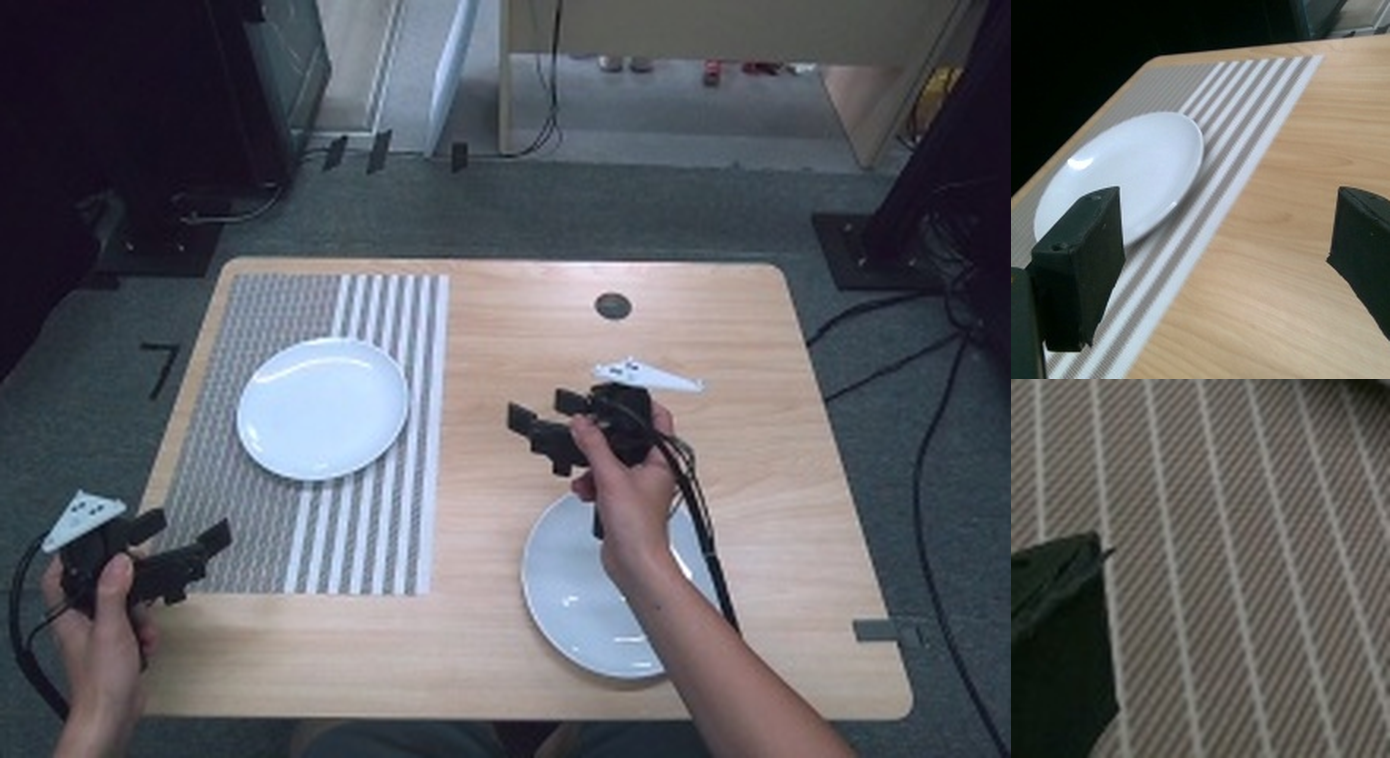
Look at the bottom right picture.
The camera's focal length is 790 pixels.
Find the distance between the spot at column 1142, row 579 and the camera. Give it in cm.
17.0

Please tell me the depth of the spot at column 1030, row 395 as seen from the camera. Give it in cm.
19.5

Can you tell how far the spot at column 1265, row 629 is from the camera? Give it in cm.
16.6

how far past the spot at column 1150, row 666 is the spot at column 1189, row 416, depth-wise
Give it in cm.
3.6

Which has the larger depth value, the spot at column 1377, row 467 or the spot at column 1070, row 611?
spot at column 1377, row 467

